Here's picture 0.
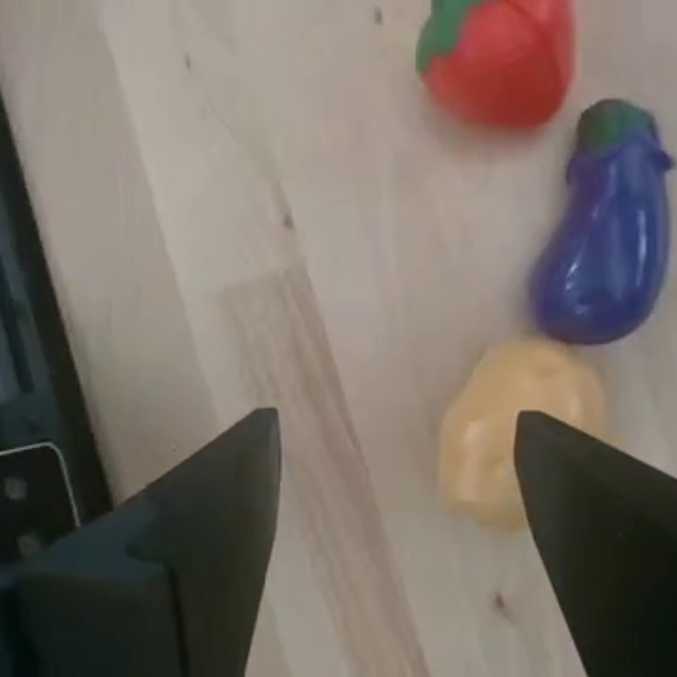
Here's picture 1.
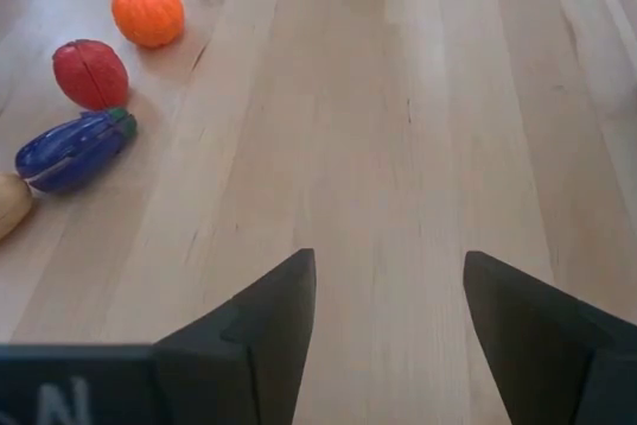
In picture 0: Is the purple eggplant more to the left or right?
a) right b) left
a
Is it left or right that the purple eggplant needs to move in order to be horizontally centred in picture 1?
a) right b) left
a
